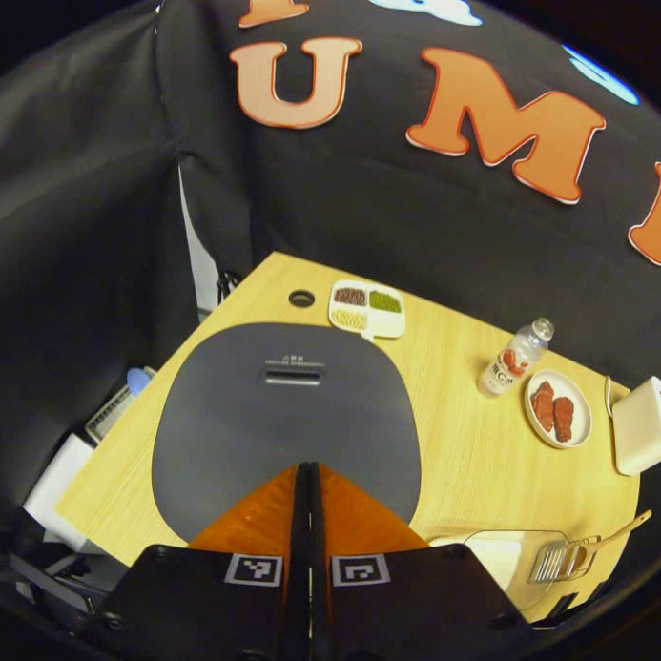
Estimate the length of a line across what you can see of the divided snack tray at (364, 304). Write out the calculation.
Actual size ≈ 16.8 cm
Edges: (329, 303), (405, 318)
Size in pixels = √((405 - 329)² + (318 - 303)²) = 77 px
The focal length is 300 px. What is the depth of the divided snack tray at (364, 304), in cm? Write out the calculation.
Depth = focal length · actual size / size in pixels = 300 · 16.8 / 77 = 65.5 cm
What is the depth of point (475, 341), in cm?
61.6
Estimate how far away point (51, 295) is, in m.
0.55
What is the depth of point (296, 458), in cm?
19.3
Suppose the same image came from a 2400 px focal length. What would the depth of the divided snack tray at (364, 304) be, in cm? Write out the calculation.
Depth = focal length · actual size / size in pixels = 2400 · 16.8 / 77 = 523.6 cm
